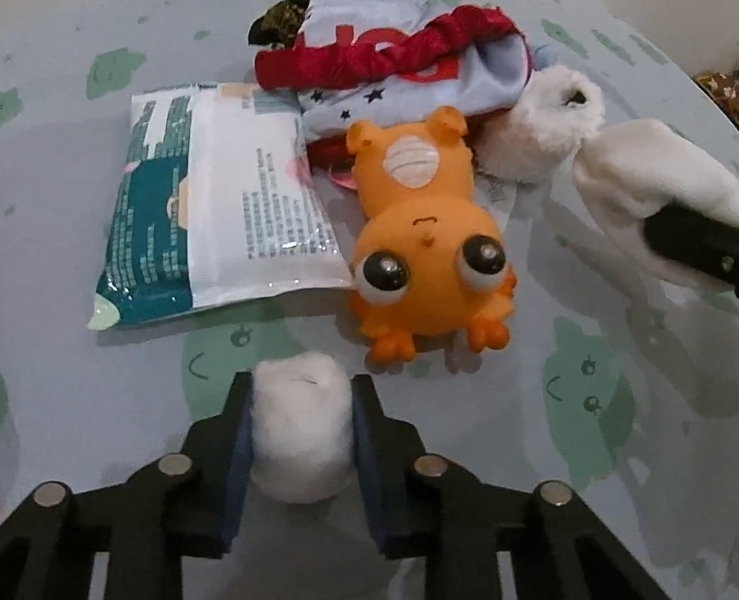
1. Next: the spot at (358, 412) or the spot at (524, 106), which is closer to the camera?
spot at (358, 412)
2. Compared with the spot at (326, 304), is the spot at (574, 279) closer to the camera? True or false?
false
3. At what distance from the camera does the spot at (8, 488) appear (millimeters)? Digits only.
90
